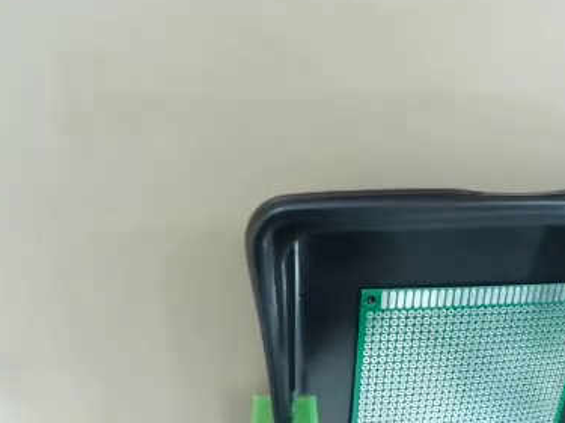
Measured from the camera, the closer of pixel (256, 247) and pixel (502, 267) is pixel (256, 247).
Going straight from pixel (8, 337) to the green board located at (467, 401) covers 15.1 cm.
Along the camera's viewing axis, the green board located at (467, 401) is 16.7 cm out.
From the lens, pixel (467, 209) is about 11.7 cm away.
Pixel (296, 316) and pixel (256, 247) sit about 4.9 cm from each other.
